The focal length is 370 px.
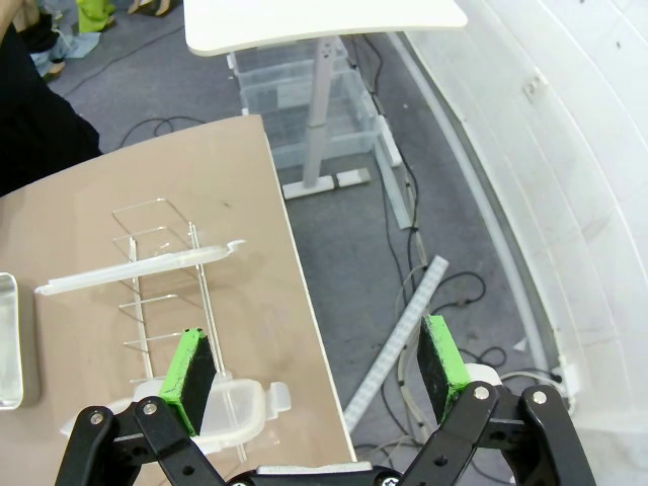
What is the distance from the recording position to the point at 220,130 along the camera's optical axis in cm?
51.1

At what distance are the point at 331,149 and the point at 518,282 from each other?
97.5cm

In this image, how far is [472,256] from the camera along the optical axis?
1.439 m

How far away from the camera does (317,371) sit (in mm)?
418

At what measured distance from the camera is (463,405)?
3.51 inches

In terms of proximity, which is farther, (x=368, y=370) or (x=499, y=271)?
(x=499, y=271)

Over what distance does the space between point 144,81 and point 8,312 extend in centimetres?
155.1

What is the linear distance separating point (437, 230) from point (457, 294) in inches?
10.65

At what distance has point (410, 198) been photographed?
1489mm

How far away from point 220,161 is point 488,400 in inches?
18.79

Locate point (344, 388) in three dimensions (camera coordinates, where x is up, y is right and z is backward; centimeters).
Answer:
(-48.9, 7.4, -125.1)

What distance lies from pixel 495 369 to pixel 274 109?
1.431 metres

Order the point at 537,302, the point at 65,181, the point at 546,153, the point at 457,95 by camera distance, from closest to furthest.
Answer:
the point at 65,181 → the point at 546,153 → the point at 537,302 → the point at 457,95

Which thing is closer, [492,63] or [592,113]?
[592,113]

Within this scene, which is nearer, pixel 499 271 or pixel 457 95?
pixel 499 271

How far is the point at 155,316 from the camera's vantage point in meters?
0.422

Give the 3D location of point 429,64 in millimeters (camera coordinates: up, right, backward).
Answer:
(944, 537, -1661)

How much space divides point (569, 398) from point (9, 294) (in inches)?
68.10

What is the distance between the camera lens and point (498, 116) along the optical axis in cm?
130.4

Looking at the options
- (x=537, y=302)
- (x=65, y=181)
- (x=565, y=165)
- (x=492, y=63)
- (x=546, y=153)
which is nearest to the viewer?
(x=65, y=181)

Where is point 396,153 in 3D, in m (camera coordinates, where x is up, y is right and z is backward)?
(0.407, 0.304, -1.496)

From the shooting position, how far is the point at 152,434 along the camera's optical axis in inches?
3.20

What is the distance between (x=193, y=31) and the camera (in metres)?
0.581
